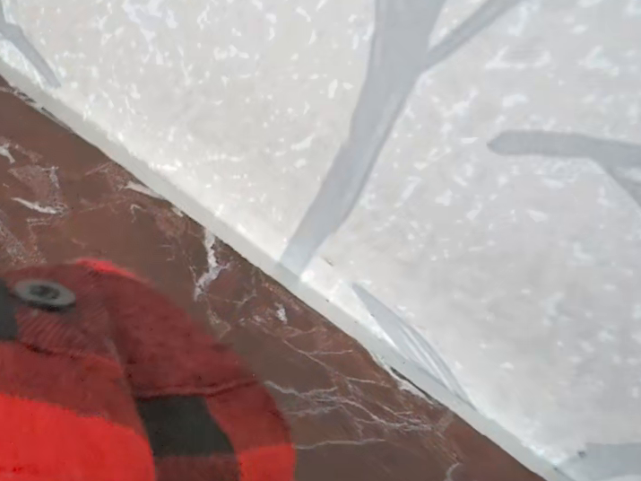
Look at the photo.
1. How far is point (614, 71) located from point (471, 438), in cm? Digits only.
19.2
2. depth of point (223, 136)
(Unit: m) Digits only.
0.451
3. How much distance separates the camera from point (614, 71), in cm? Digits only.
35.9
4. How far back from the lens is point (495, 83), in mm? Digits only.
377
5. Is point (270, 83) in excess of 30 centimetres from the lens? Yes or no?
yes
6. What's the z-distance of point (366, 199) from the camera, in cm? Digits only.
42.9
